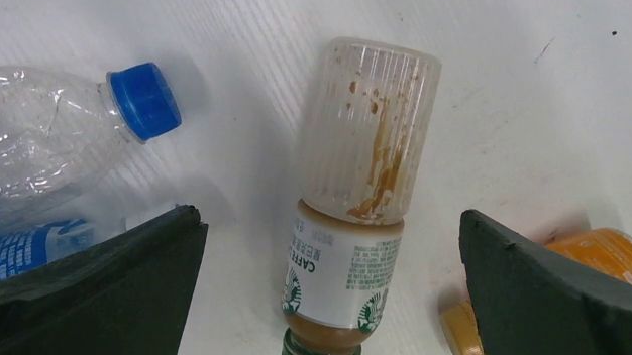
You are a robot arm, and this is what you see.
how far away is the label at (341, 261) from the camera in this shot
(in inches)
roughly 7.5 in

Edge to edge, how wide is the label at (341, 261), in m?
roughly 0.048 m

